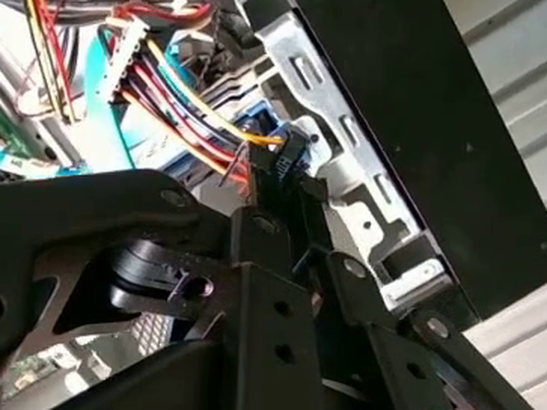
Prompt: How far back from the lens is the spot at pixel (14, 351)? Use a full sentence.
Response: The camera is separated from the spot at pixel (14, 351) by 2.8 inches.

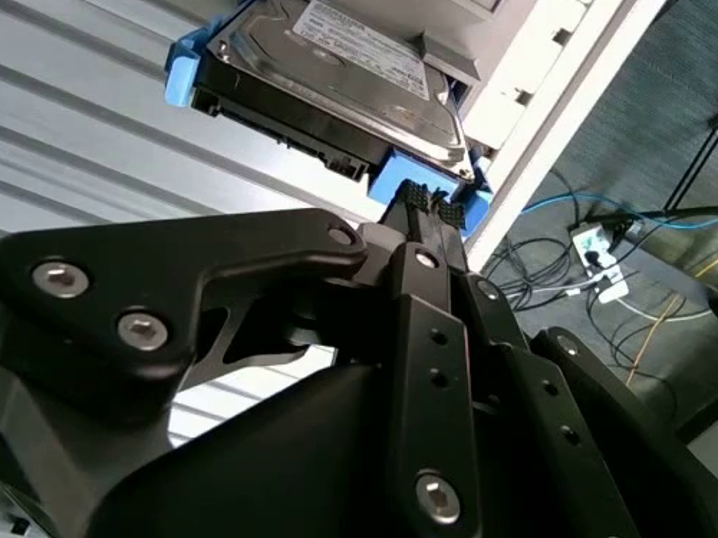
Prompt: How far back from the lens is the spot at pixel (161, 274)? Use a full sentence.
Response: The camera is separated from the spot at pixel (161, 274) by 3.2 inches.

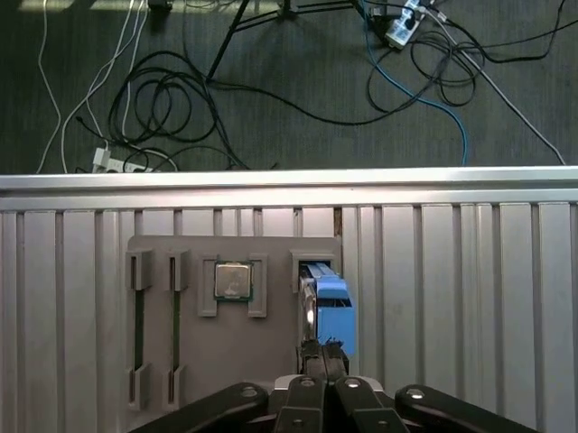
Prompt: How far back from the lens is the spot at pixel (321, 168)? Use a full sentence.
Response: The camera is separated from the spot at pixel (321, 168) by 47.2 inches.

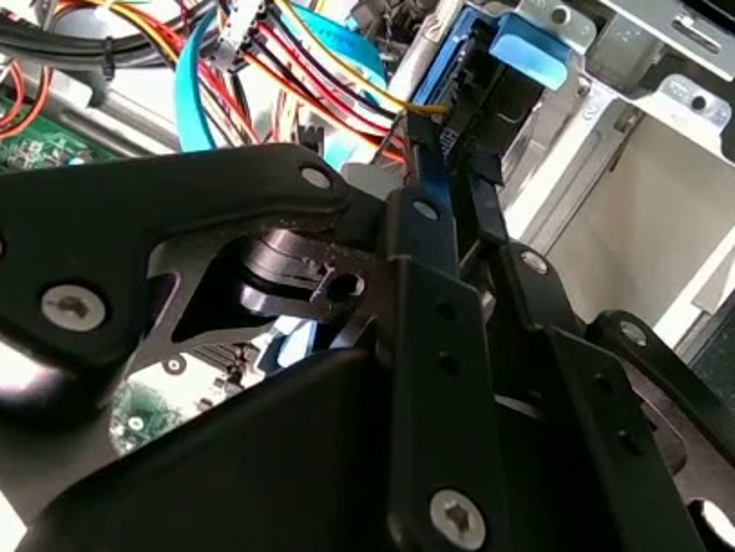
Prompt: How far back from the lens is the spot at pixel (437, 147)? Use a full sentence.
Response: The camera is separated from the spot at pixel (437, 147) by 5.7 inches.

